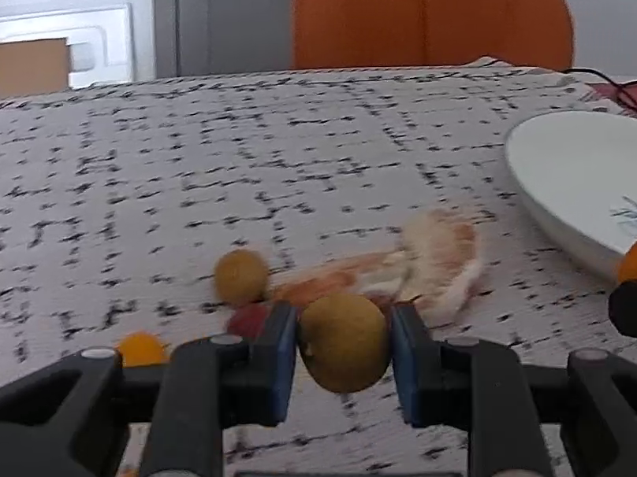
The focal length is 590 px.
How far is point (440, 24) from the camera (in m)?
0.862
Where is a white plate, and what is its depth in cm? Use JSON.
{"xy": [600, 181], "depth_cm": 38.0}
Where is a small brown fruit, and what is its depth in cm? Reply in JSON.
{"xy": [342, 327], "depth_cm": 12.7}
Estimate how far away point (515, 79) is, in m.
0.571
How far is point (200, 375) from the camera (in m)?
0.088
